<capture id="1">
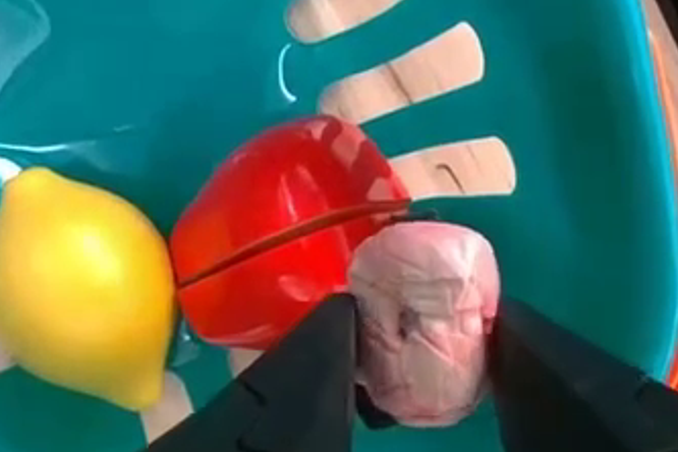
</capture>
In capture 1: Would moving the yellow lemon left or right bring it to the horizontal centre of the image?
right
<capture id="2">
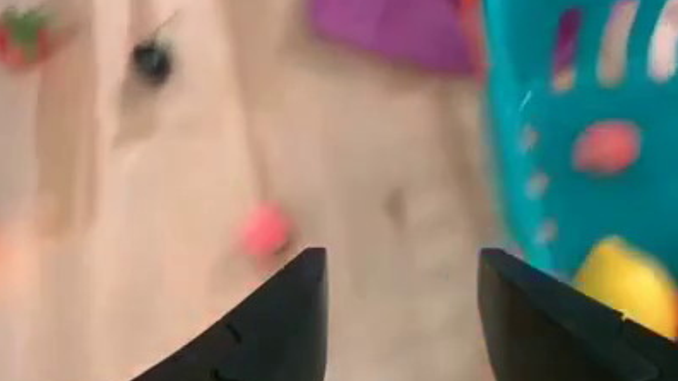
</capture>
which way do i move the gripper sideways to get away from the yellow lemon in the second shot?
left
